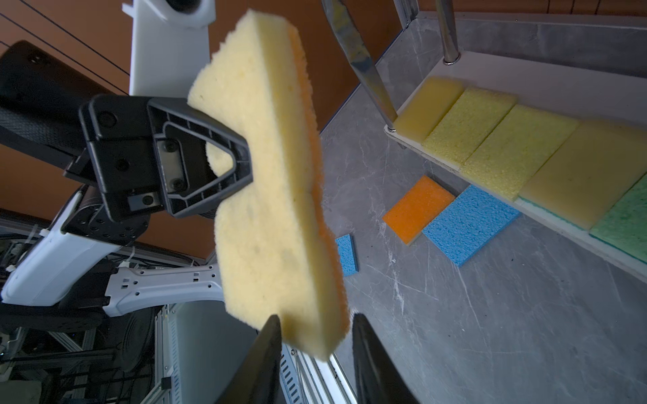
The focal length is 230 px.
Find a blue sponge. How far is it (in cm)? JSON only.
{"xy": [477, 215], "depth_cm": 36.4}
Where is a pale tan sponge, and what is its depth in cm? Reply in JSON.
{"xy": [275, 240], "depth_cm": 9.9}
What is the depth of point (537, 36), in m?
0.429
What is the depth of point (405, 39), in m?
0.637
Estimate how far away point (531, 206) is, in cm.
29.0
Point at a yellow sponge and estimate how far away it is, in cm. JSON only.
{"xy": [482, 107], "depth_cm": 35.9}
